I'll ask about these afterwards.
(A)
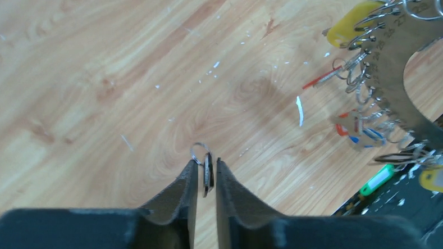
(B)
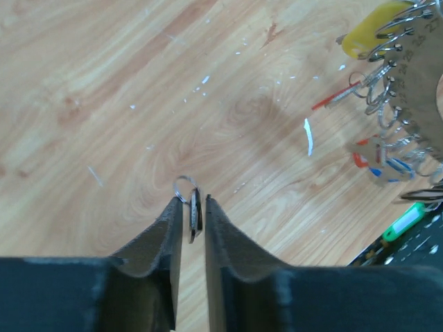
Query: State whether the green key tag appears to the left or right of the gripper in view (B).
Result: right
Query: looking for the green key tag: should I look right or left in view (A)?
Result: right
